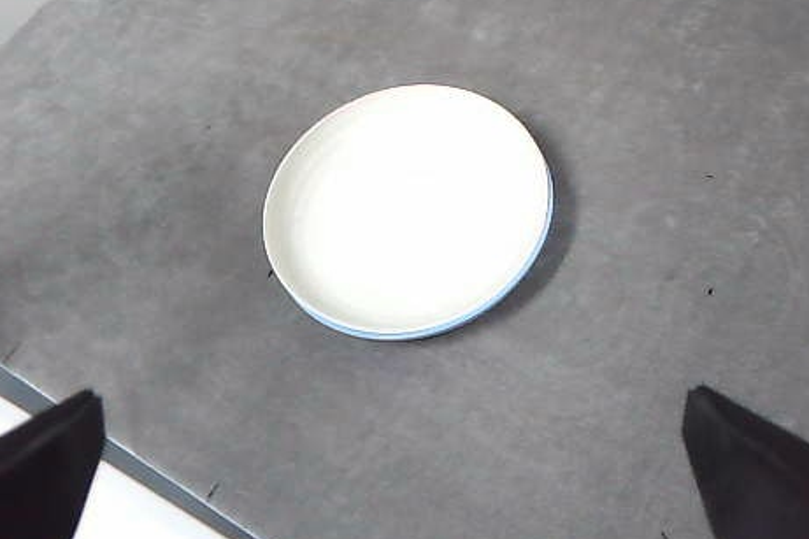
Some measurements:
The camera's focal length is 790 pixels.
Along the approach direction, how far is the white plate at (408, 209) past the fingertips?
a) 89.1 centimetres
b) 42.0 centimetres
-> b)
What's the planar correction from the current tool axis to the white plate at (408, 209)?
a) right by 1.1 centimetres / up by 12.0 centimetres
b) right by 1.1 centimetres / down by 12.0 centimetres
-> b)
